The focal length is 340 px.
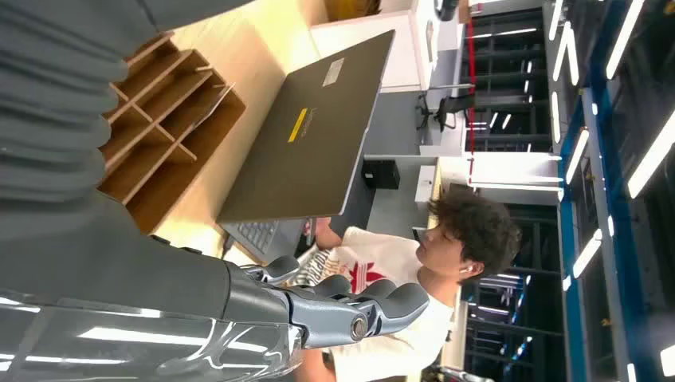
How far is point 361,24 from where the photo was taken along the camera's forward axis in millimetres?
752

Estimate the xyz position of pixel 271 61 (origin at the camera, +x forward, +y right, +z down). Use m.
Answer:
(0.632, -0.122, -0.239)

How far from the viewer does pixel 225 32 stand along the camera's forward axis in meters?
0.525

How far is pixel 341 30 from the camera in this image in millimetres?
775

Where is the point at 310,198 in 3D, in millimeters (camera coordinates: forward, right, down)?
(442, -35, 9)

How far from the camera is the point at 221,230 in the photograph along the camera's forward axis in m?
0.563

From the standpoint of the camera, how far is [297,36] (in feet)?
2.280

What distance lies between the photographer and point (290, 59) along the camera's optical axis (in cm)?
68.4

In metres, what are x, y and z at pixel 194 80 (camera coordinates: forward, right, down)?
(0.334, -0.140, -0.108)

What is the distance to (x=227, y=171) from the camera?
56.0 cm

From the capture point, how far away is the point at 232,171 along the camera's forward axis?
569 mm

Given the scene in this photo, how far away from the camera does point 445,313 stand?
92.0cm
